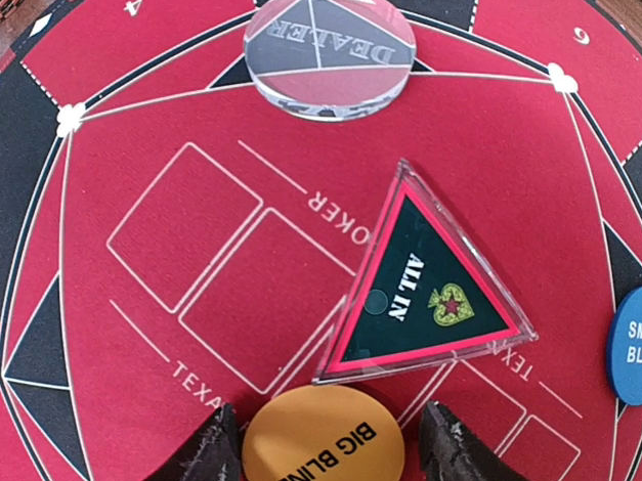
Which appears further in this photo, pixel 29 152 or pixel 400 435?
pixel 29 152

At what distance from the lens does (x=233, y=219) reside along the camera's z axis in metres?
0.104

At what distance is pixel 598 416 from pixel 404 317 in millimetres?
94

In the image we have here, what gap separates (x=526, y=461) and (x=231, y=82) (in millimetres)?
170

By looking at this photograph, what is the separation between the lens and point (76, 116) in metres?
0.111

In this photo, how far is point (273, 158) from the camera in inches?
4.22

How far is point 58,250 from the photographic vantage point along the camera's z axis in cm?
10.2

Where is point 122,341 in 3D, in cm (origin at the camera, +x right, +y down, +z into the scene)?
(-6.5, 3.3, 9.8)

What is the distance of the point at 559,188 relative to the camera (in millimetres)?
106

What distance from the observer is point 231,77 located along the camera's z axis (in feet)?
0.369

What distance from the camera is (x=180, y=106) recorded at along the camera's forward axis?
111 millimetres

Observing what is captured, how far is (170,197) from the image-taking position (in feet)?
0.345

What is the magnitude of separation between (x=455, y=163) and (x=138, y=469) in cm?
15.0

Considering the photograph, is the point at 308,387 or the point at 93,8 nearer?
the point at 308,387

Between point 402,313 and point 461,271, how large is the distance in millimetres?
22

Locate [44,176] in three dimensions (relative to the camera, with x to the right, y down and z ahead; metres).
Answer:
(-0.111, -0.025, 0.107)

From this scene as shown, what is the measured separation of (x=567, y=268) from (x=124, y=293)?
0.151m

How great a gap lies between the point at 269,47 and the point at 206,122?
34 millimetres

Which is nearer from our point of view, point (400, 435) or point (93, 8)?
point (400, 435)

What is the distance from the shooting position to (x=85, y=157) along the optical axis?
108 mm

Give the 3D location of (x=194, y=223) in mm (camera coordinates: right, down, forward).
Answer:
(-40, -5, 104)
